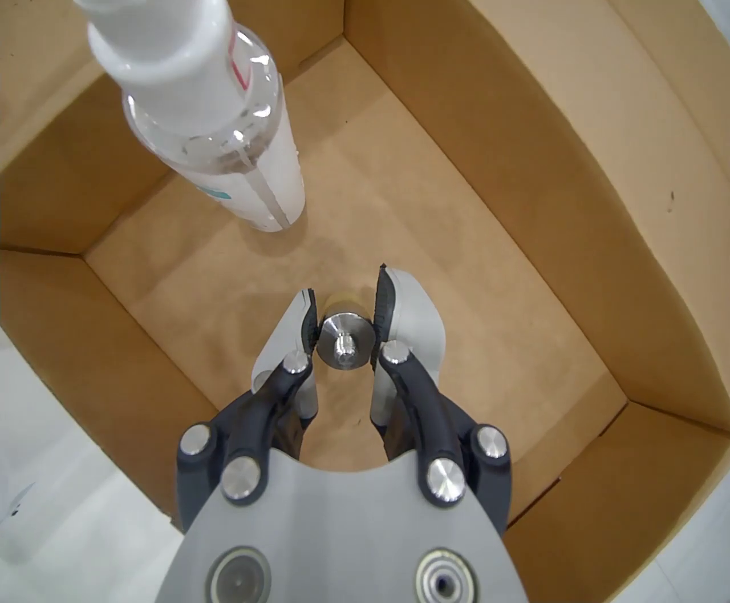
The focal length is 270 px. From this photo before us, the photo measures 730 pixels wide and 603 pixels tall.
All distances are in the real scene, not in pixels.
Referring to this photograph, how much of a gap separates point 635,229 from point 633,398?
143mm

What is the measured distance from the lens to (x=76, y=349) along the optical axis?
11.2 centimetres

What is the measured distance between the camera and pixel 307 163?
15.9 centimetres

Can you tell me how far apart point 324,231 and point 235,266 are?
0.178 feet

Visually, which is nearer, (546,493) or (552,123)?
(552,123)

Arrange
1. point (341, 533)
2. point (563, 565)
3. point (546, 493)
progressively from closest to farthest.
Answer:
1. point (341, 533)
2. point (563, 565)
3. point (546, 493)

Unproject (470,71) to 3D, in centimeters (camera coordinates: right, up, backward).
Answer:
(5.4, 9.6, -11.6)

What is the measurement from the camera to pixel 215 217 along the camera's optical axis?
0.157 meters

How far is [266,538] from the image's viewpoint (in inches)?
1.90

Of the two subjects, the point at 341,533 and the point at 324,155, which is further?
the point at 324,155

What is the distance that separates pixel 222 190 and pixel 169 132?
1.02 inches

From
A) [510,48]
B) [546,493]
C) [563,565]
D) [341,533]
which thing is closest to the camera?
[341,533]

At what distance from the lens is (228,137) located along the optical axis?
6.6cm

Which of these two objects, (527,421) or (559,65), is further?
(527,421)

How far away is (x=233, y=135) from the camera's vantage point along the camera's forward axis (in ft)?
0.217

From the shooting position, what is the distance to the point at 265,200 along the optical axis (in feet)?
0.349

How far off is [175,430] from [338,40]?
0.229 metres

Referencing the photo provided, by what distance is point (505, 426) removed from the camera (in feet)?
0.559

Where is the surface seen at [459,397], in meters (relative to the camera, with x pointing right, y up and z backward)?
(0.068, -0.068, -0.168)

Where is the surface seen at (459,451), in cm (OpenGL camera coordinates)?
(2.6, -3.9, -6.3)

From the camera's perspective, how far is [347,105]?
160mm

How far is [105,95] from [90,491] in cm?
21.9
